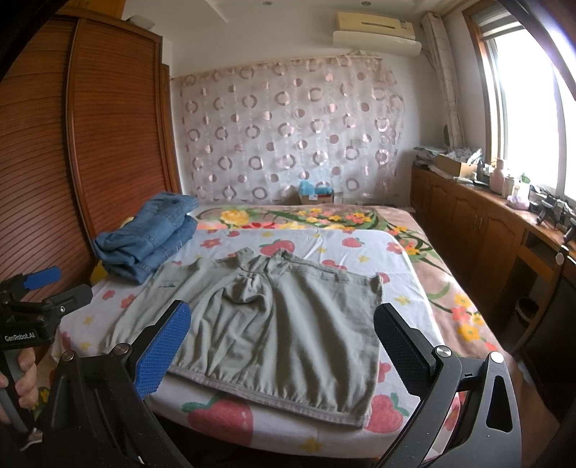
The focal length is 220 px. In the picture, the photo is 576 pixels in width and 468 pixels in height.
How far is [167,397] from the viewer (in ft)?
0.596

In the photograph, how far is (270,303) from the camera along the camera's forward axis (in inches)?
12.76

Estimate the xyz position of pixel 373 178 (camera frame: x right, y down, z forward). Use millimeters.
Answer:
(893, -590, 1978)

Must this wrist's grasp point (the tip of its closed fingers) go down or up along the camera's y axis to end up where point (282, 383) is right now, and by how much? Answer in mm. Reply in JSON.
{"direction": "down", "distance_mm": 120}

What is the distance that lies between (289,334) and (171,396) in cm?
16.9

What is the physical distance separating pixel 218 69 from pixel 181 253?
7.022 feet

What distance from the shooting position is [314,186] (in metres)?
2.146

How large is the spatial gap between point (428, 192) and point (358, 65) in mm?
1362

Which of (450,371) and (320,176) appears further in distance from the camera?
(320,176)

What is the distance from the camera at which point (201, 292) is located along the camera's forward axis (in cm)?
36.5

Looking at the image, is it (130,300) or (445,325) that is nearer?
(130,300)

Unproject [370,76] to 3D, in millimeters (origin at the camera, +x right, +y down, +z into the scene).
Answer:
(838, -1538, 1560)

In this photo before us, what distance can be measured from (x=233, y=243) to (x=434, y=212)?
1.758 m

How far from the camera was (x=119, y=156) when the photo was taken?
2.775 feet

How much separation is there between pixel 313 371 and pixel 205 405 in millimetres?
127

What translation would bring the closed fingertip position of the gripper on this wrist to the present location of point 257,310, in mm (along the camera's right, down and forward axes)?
(-38, 69, 184)

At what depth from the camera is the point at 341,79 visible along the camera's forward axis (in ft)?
5.354

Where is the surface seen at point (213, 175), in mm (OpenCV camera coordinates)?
(-722, -666, 2202)

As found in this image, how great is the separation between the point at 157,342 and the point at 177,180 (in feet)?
8.098

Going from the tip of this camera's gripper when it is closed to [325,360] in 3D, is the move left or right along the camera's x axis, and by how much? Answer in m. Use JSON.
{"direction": "right", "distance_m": 0.050}

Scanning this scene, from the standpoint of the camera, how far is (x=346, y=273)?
38.0cm

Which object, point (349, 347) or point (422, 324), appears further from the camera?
point (422, 324)

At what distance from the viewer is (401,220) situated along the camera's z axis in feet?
4.136

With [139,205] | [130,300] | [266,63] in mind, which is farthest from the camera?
[266,63]

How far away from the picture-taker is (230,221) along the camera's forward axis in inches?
54.78

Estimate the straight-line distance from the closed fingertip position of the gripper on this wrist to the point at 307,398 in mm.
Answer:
141

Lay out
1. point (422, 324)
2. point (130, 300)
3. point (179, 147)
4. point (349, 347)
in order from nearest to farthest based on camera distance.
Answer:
point (349, 347) < point (422, 324) < point (130, 300) < point (179, 147)
